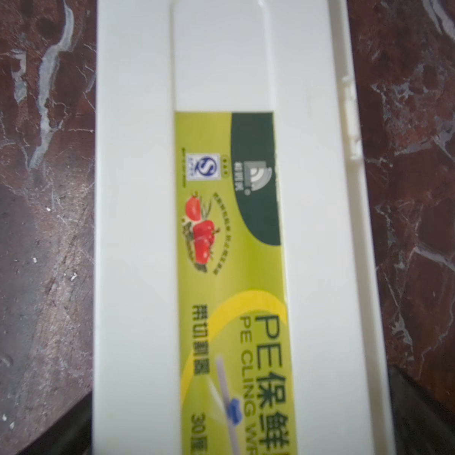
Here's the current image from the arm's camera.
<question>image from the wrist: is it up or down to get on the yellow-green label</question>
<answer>To point straight at the yellow-green label, the robot's hand shifts in its camera picture up.</answer>
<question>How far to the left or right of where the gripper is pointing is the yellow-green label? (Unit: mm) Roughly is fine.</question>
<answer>To line the gripper up with the yellow-green label, it needs to move 8 mm left.</answer>
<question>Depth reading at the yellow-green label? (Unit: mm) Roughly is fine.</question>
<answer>From the lens, the yellow-green label is about 76 mm away.</answer>
